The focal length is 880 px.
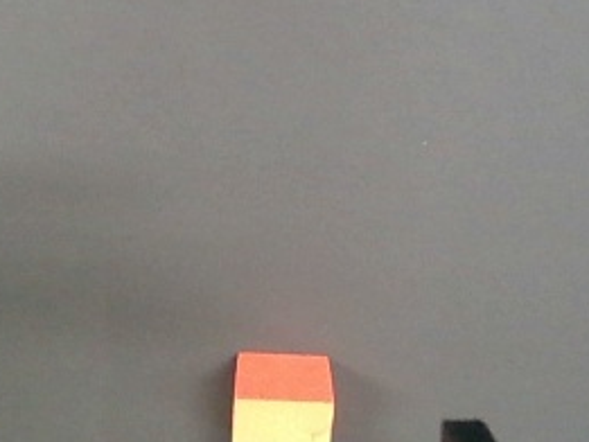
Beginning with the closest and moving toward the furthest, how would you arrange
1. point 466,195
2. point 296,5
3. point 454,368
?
point 296,5 < point 466,195 < point 454,368

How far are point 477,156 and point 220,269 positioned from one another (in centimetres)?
17.7

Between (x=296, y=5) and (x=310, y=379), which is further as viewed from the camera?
(x=310, y=379)

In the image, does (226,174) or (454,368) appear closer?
(226,174)

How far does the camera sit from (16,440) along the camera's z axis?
1.988 feet

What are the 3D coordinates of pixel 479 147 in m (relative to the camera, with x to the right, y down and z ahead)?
(0.113, -0.046, 0.546)

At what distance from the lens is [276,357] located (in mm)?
585

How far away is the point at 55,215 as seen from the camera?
1.818ft

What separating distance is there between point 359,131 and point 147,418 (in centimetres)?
24.3

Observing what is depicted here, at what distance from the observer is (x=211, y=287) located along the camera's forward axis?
0.572 meters

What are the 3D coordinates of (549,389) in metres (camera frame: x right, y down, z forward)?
(0.166, 0.109, 0.599)

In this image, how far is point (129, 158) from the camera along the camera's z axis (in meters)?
0.543

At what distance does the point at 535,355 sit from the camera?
59.1cm

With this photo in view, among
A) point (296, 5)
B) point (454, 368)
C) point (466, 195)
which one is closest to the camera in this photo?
point (296, 5)

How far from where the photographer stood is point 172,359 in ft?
1.928

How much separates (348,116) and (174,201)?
12.2cm

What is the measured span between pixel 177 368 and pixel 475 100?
260mm

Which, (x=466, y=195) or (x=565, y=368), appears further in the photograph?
(x=565, y=368)

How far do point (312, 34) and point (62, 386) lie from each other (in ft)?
0.951

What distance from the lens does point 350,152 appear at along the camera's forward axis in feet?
1.788

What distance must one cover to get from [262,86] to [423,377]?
22.1 cm

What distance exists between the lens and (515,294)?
57.7cm

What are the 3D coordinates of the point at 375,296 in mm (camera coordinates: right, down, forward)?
(51, 48, 576)
